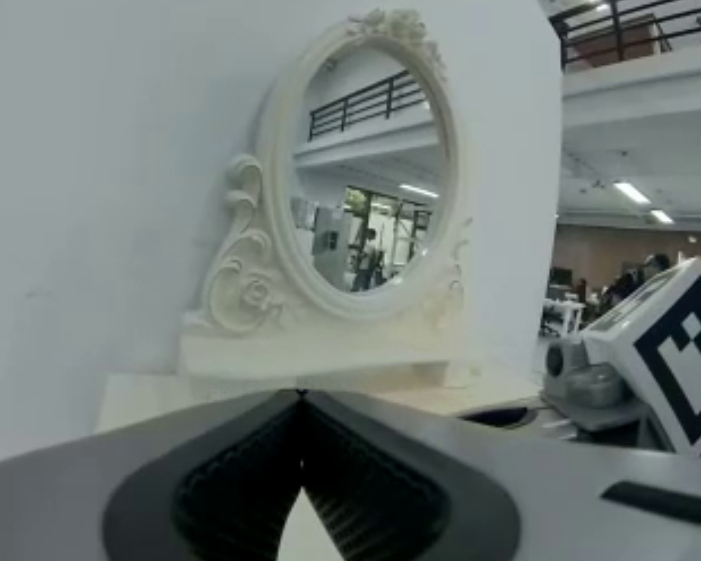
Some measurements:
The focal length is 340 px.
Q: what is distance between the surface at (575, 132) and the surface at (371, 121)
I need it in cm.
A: about 341.8 cm
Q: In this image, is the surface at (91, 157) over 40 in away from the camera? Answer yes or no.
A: no
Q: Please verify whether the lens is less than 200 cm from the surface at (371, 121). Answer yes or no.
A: yes
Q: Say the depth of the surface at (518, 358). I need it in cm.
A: about 124.4 cm
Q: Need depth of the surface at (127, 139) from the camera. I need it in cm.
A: about 48.8 cm
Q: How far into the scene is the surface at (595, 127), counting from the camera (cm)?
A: about 271.0 cm
